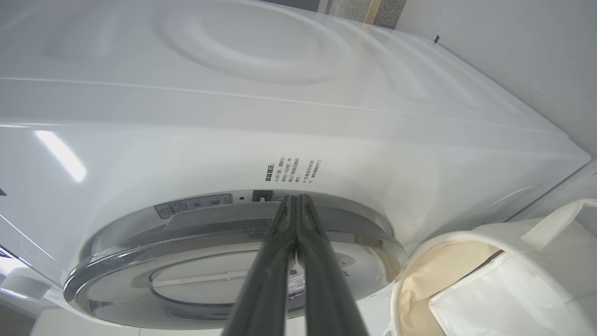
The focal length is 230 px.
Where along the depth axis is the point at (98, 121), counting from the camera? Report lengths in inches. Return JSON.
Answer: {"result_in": 6.7}
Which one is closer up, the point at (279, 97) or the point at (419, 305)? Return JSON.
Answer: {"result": "point at (279, 97)"}
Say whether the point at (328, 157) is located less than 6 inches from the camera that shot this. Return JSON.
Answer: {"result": false}
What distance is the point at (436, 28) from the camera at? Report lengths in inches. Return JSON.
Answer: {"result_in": 28.5}
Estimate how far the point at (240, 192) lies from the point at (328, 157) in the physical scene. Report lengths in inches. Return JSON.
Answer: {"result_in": 3.8}
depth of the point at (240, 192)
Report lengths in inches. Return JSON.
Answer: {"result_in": 9.3}
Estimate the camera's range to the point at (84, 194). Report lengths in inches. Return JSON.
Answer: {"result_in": 8.2}
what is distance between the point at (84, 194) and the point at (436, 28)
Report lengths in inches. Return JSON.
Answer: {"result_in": 37.5}
